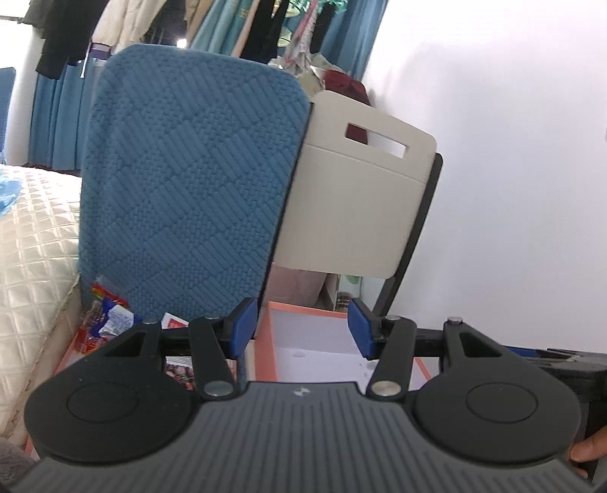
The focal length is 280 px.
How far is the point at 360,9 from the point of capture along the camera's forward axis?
4.742 feet

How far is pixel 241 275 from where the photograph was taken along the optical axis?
0.502 m

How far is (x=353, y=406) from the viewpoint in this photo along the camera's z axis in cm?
5.4

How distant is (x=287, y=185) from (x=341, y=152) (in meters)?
0.124

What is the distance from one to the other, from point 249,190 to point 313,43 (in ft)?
3.226

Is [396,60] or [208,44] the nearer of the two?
[208,44]

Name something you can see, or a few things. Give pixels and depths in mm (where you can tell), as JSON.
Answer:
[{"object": "pink box", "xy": [304, 315], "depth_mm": 560}, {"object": "cream quilted cover", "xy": [30, 247]}]

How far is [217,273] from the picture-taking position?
495 mm

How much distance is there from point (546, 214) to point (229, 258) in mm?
660

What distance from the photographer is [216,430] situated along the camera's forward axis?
0.150 feet

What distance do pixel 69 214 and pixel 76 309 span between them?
0.230 meters

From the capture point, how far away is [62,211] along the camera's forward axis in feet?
1.553

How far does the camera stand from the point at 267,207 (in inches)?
18.31

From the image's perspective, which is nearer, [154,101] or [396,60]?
[154,101]

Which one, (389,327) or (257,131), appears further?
(257,131)

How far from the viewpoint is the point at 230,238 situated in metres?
0.474

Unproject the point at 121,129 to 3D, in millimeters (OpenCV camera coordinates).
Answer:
(-296, -178, 366)

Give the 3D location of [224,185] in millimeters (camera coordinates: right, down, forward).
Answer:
(-131, -87, 444)
